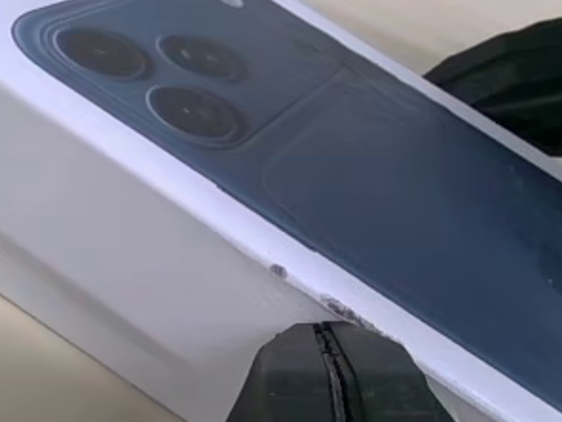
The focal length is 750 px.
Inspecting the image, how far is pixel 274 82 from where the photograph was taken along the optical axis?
0.145 meters

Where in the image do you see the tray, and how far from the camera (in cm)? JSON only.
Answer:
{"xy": [8, 265], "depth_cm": 13.1}

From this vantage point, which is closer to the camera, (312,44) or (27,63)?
(27,63)

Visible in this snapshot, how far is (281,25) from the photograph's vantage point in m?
0.171

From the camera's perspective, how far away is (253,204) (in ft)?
0.354

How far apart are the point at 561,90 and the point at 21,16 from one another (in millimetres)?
119

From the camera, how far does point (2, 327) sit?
13.2 cm

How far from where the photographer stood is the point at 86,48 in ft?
0.406

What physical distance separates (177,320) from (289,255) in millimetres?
22

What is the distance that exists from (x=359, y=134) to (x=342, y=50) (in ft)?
0.123

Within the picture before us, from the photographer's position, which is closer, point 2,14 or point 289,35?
point 2,14

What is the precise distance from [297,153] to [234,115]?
12 mm

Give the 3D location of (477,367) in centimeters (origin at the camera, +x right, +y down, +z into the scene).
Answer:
(2.6, 2.1, 9.9)

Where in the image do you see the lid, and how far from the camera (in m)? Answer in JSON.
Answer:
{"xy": [67, 141], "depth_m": 0.106}

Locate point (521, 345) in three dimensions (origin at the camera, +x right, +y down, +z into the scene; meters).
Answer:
(0.034, 0.019, 0.107)

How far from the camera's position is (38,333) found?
0.133 m

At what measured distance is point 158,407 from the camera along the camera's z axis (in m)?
0.129

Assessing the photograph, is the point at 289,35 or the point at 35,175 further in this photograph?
the point at 289,35

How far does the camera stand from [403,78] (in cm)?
17.6
